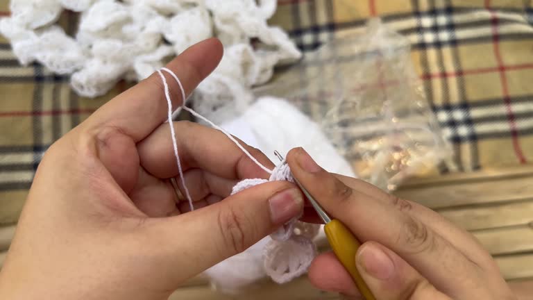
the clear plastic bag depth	22.5 inches.
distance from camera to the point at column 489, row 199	20.4 inches.
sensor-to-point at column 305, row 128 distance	20.9 inches.
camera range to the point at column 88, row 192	14.6 inches.
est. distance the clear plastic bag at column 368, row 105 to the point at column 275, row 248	7.5 inches.
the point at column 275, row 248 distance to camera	16.9 inches.
